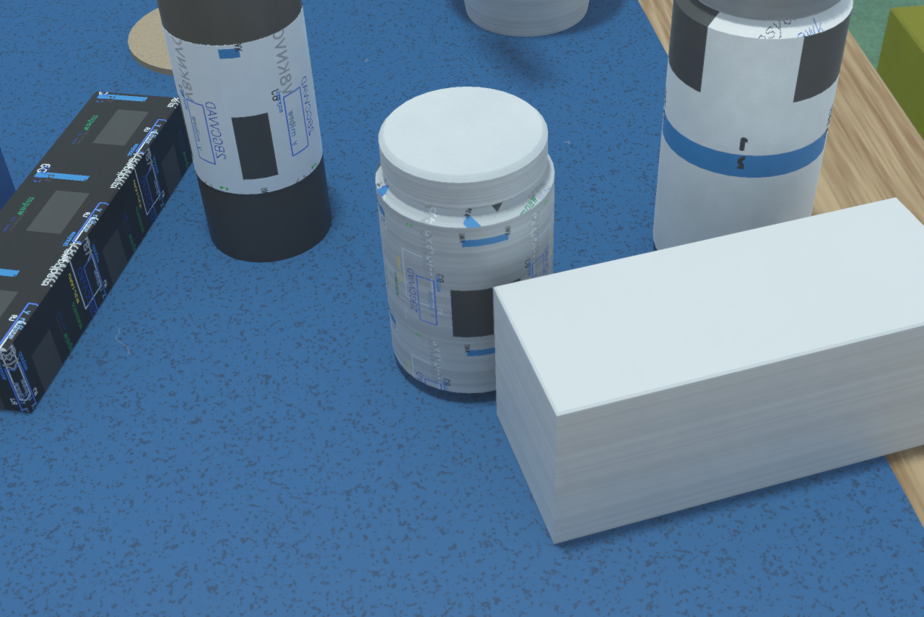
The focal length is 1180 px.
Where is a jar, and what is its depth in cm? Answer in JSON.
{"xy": [460, 225], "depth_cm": 42.6}
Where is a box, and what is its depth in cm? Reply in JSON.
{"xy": [80, 230], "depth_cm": 52.3}
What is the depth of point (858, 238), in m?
0.447
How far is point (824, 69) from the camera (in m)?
0.461
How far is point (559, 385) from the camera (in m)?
0.395
